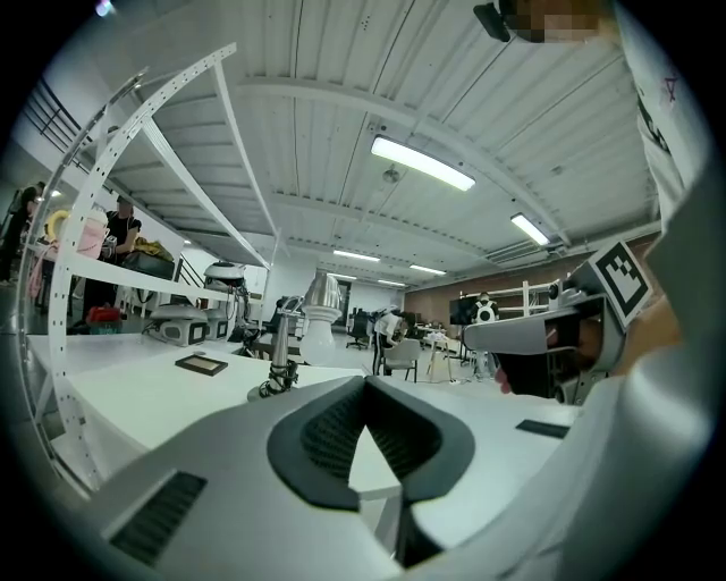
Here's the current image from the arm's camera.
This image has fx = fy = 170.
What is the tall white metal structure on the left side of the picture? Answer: A metal shelving rack
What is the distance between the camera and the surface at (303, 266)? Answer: 496.9cm
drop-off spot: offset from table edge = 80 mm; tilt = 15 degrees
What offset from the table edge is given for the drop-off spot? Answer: The offset from the table edge is 80 mm.
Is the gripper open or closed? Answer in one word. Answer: Closed
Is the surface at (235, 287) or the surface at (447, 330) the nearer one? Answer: the surface at (235, 287)
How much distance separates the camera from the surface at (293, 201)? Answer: 262.1cm
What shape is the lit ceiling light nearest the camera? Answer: It is a long, narrow rectangle.
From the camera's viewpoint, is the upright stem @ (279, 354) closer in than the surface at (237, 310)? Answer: yes
